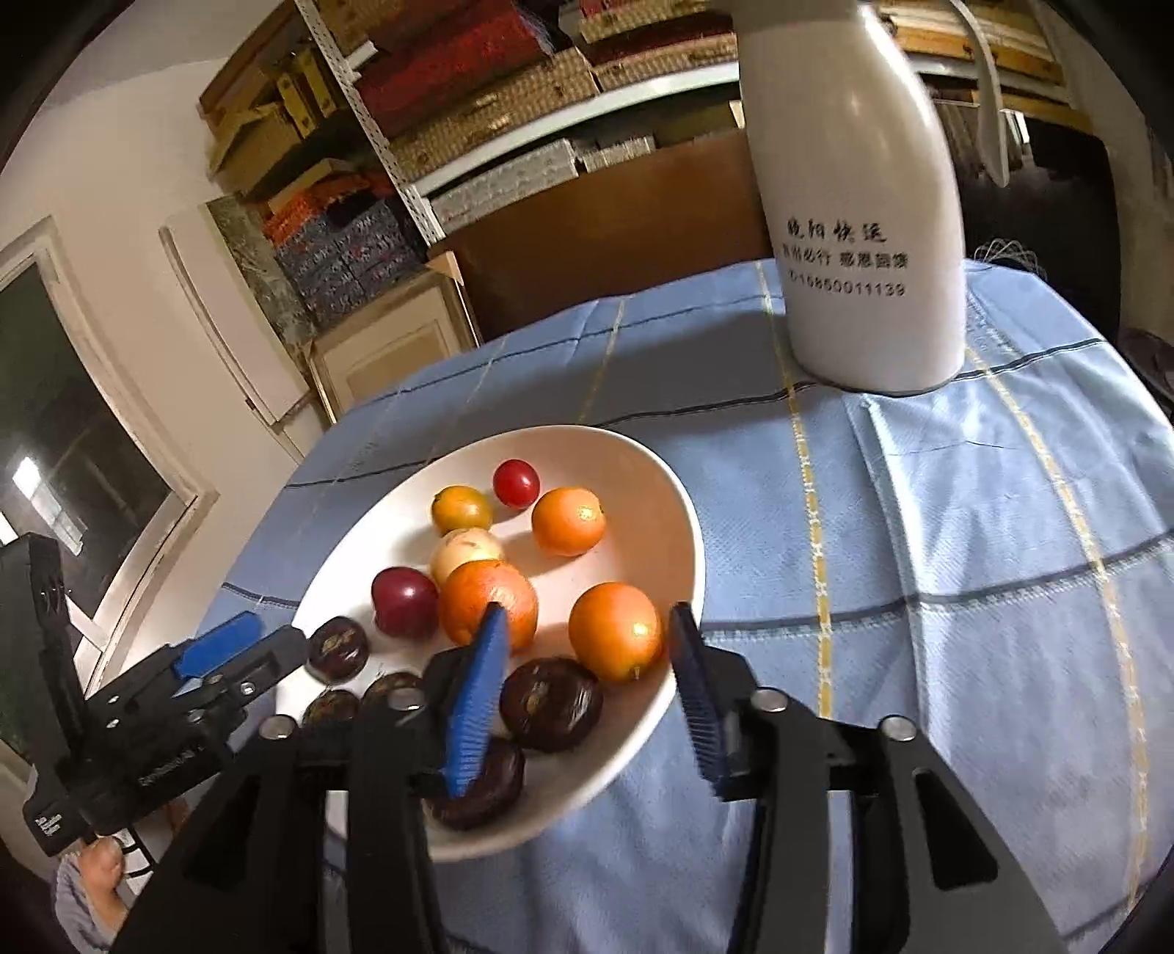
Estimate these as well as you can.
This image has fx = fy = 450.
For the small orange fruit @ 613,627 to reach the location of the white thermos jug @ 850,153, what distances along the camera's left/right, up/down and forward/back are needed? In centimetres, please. 13.0 centimeters to the right / 23.0 centimeters up / 0.3 centimeters back
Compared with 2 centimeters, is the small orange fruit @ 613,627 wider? Yes
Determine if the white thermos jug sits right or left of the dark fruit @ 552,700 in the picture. Right
